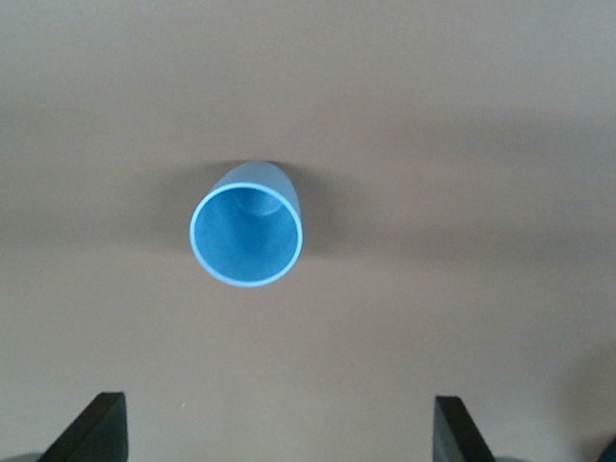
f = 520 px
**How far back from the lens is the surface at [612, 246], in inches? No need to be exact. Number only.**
19

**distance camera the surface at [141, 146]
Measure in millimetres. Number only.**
450

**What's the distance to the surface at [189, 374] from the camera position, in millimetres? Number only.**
545

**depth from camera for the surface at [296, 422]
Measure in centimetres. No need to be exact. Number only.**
57

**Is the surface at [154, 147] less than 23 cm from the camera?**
No

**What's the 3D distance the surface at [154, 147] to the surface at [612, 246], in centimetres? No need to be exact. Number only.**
43

